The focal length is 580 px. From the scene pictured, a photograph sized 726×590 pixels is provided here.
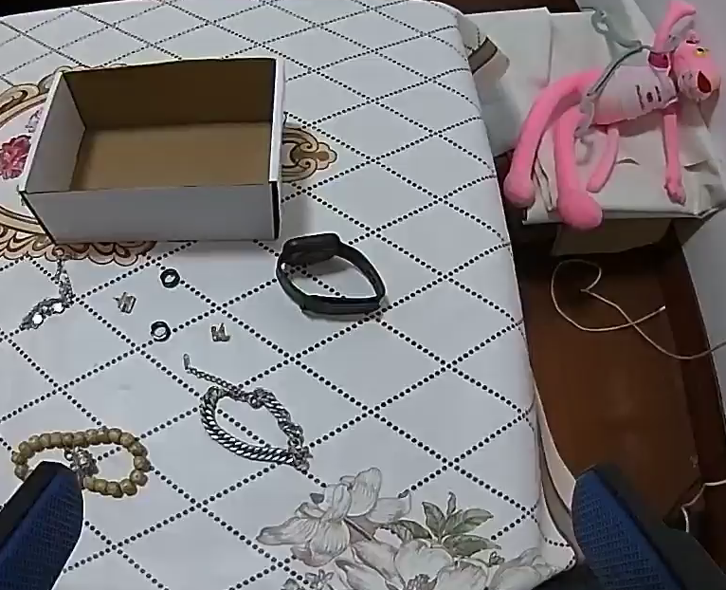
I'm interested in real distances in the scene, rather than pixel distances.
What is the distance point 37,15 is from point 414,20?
41.6 centimetres

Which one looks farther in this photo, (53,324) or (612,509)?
(53,324)

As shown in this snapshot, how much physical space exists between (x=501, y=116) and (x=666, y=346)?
0.484m

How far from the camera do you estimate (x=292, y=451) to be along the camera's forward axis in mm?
363

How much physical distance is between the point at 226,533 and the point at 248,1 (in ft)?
1.650

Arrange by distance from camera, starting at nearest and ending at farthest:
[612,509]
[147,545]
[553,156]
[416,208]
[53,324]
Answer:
[612,509] < [147,545] < [53,324] < [416,208] < [553,156]

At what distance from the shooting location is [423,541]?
1.146ft

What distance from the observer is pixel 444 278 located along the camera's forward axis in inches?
16.92

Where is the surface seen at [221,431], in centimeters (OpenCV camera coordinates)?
(-9.1, 8.8, 36.4)

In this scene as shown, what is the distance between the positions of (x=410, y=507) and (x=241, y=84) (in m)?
0.337

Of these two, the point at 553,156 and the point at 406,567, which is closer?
the point at 406,567

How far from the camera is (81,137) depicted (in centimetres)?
44.9

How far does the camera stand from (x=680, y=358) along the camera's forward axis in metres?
0.905

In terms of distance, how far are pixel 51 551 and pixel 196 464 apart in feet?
0.915

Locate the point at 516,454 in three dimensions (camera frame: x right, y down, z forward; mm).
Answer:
(104, 107, 377)

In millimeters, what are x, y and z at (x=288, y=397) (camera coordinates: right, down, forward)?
(-49, 68, 381)

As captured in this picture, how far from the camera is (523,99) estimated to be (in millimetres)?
874

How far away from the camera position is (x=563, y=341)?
3.007ft

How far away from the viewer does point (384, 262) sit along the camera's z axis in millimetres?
432

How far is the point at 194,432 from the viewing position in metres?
0.364

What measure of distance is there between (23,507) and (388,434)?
308 mm

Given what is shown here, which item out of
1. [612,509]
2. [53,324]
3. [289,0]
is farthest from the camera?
[289,0]

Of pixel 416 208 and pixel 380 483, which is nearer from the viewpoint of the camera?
pixel 380 483
